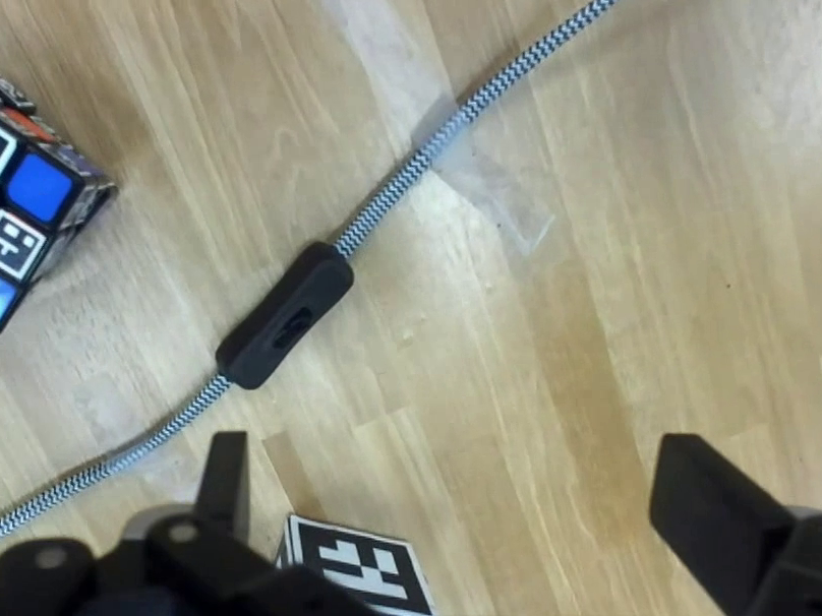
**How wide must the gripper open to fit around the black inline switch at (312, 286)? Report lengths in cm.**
1.9 cm.

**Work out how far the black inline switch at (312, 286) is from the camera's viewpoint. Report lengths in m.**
0.256 m.

